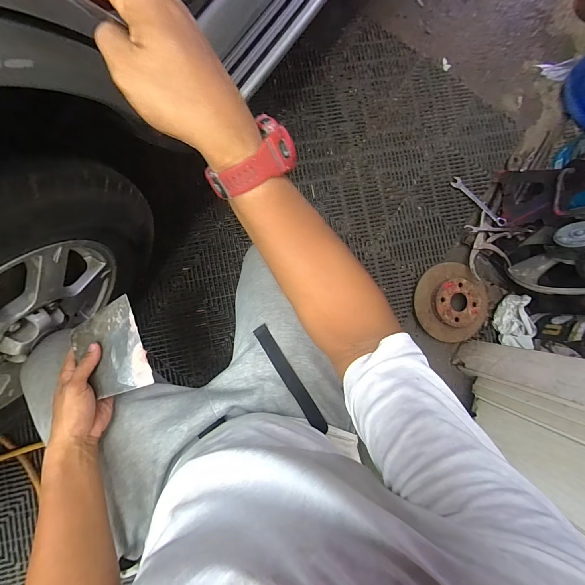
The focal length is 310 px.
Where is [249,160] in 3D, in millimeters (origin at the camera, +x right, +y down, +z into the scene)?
(-32, -99, 231)

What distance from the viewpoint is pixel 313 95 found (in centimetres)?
91.5

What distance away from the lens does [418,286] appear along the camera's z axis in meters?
0.908

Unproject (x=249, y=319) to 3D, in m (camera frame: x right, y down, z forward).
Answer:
(-0.078, 0.047, 0.565)

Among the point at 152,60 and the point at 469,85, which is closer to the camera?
the point at 152,60

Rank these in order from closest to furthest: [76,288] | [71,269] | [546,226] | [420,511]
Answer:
[420,511] → [76,288] → [71,269] → [546,226]

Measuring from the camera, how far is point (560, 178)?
0.765m

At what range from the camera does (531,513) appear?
20.9 centimetres

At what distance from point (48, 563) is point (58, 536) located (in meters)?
0.023

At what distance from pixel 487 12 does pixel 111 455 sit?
1.539 metres

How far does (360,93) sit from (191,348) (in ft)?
2.949

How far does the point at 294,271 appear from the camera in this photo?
0.919ft

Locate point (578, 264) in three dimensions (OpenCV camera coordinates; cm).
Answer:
(70.6, -7.0, 77.0)

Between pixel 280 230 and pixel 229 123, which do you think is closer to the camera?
pixel 229 123

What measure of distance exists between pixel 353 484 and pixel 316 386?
0.231m

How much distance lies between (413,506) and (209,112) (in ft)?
1.025

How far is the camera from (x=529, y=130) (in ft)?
3.178

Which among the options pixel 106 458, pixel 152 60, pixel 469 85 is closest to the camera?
pixel 152 60

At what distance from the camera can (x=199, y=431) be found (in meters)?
0.508

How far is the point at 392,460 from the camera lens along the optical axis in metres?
0.251

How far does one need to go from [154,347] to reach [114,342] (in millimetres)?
413

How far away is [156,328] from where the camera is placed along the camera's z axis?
2.848ft
